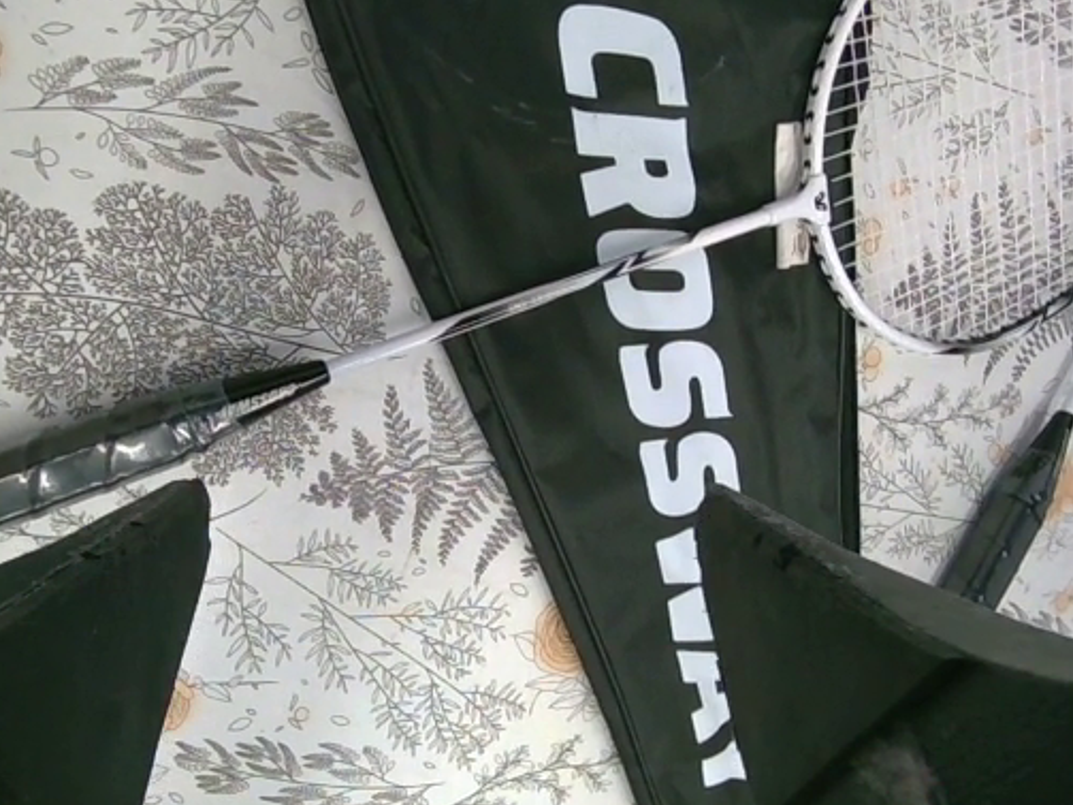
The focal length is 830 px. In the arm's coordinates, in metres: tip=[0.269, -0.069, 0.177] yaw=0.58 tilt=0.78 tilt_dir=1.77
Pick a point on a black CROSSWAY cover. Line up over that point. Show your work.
Black CROSSWAY cover: at (623, 197)
Where the gripper would land: (304, 390)
Offset right in the image ≈ 0.130 m
Offset up in the image ≈ 0.072 m
Image right, in the arm's axes = (cos(yaw), sin(yaw)) = (cos(0.58), sin(0.58)) = (0.836, 0.548)
Image up, in the arm's axes = (-sin(yaw), cos(yaw)) = (-0.548, 0.836)
Move = offset right × image right + offset up × image up = 0.130 × (0.836, 0.548) + 0.072 × (-0.548, 0.836) = (0.069, 0.131) m
Goal = tip + move = (0.269, -0.069) + (0.069, 0.131) = (0.338, 0.062) m
Distance to move = √(0.069² + 0.131²) = 0.148 m
Lined up before the move (within 0.02 m)? 0.148 ≥ 0.02, so no
